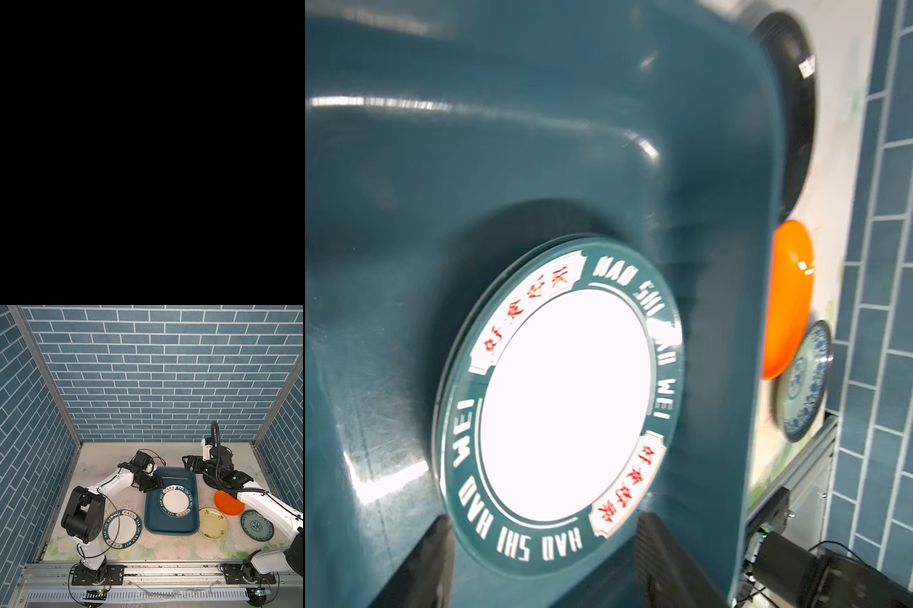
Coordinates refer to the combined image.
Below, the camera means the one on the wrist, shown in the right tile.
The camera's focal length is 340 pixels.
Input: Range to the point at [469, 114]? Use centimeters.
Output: 14.2 centimeters
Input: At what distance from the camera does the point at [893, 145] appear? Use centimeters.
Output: 59.0 centimeters
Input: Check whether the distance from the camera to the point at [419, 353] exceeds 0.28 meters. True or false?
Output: false
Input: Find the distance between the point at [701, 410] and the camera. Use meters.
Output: 0.264 meters
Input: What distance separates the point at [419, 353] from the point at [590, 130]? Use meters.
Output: 0.139 meters
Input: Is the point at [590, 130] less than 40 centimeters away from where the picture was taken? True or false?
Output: true
